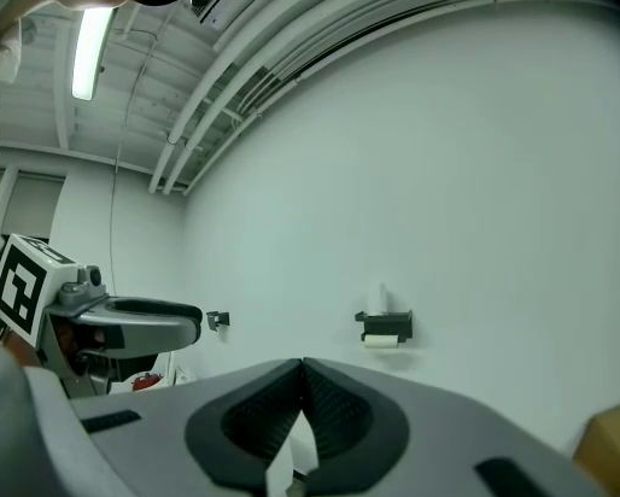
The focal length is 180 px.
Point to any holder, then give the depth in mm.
(385, 323), 497 millimeters
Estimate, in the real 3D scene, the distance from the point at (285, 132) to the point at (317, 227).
As the crow flies, the point at (285, 132) to the point at (317, 227) is 701 millimeters.
